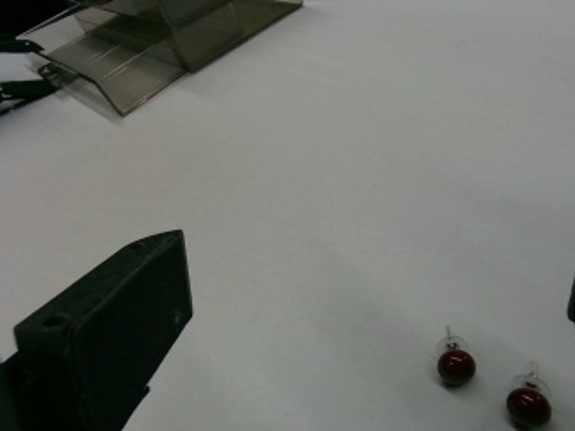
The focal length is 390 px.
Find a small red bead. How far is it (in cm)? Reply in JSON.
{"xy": [529, 408], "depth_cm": 11.1}
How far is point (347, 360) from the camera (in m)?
0.135
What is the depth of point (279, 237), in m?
0.180
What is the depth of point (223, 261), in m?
0.177
